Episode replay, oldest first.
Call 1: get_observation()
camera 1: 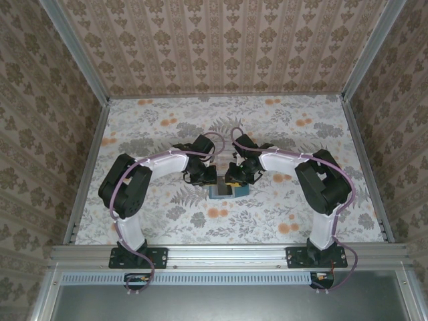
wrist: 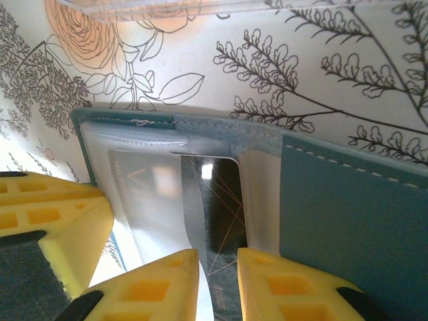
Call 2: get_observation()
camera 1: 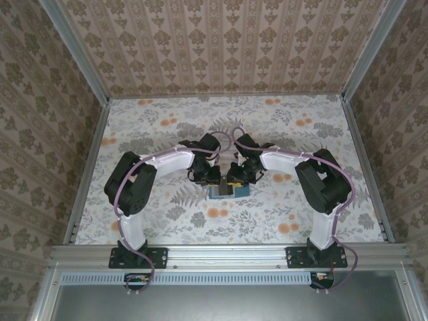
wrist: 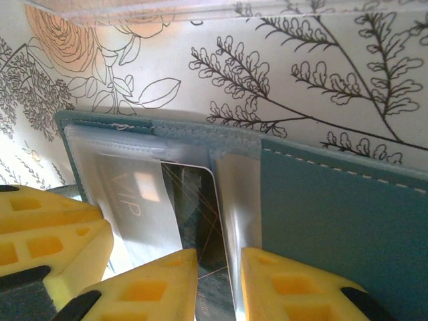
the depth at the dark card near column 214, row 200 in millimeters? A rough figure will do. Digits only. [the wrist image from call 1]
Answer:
89
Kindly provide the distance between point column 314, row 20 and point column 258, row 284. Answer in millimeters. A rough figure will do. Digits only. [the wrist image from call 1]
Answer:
65
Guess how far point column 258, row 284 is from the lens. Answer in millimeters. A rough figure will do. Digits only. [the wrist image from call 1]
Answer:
65
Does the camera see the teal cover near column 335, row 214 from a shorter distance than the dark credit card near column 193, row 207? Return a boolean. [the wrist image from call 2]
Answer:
True
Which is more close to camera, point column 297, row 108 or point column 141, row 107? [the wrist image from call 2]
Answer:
point column 297, row 108
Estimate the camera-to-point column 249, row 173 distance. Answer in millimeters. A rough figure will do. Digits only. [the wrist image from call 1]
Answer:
81
